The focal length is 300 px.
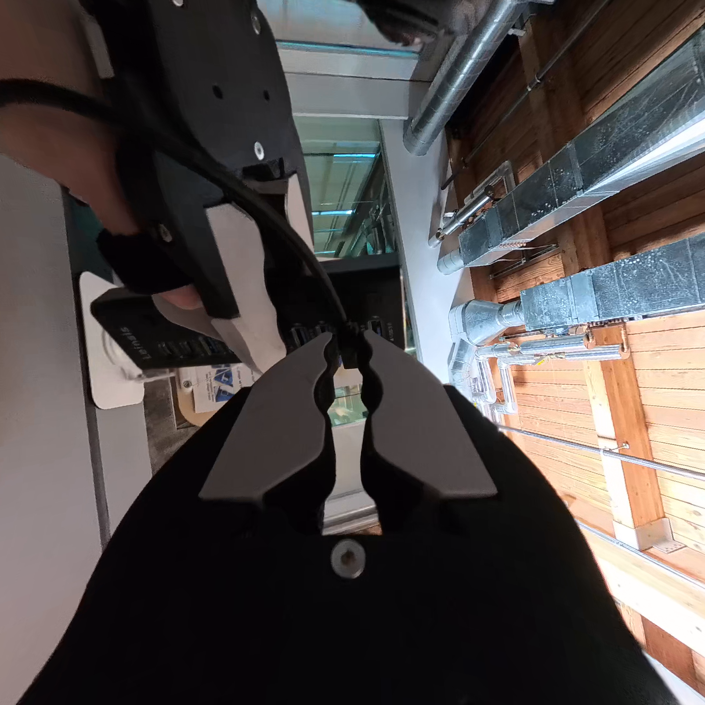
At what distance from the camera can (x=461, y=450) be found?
7.3 centimetres

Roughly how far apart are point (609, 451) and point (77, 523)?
2650mm

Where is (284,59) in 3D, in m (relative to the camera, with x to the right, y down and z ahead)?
(-0.634, -2.726, 2.753)

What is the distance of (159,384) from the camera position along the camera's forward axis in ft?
7.945

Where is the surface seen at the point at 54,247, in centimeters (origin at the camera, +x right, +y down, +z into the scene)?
(-42.5, -14.9, 42.2)

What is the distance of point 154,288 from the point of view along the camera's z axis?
0.115 meters

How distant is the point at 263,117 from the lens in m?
0.117

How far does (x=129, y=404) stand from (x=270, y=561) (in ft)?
2.105

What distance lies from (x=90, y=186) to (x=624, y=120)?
2151 mm

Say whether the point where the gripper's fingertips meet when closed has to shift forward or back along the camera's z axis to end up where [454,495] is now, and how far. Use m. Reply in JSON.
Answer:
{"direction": "back", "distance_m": 0.081}

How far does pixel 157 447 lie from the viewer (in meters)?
2.237

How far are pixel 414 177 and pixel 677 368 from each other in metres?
2.816

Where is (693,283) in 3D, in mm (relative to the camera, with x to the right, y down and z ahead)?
(1531, -311, 1327)

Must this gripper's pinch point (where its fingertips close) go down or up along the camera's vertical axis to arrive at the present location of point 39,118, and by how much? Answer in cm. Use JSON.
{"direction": "up", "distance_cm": 6.1}

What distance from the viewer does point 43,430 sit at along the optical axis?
0.358 meters

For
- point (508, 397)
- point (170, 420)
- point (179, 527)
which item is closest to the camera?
point (179, 527)

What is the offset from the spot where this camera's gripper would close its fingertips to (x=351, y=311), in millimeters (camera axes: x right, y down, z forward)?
(1, -13, 4)

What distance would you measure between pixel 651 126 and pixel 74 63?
206.6 cm

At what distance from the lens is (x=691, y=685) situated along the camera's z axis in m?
2.049

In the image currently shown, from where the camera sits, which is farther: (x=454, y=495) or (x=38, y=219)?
(x=38, y=219)

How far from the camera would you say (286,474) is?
2.67 inches

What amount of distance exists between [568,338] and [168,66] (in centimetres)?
235.1

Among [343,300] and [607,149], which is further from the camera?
[607,149]

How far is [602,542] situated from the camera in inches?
86.59

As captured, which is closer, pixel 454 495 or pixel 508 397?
pixel 454 495

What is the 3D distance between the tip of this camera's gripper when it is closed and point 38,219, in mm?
522

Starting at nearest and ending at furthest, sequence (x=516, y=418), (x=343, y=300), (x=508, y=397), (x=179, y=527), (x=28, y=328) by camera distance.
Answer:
(x=179, y=527)
(x=343, y=300)
(x=28, y=328)
(x=508, y=397)
(x=516, y=418)
